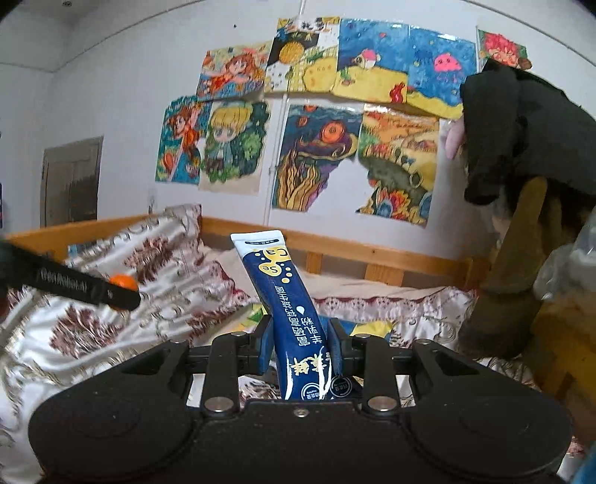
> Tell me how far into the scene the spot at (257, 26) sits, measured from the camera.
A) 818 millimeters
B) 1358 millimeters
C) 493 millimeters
A)
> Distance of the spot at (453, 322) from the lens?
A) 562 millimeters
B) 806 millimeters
A)
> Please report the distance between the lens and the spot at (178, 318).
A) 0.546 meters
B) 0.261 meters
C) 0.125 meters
A)
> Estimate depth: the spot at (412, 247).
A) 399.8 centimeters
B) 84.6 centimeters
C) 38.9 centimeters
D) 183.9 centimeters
B)
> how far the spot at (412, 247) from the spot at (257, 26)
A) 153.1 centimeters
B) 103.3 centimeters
B)
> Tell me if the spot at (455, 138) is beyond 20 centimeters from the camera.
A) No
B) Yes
B)
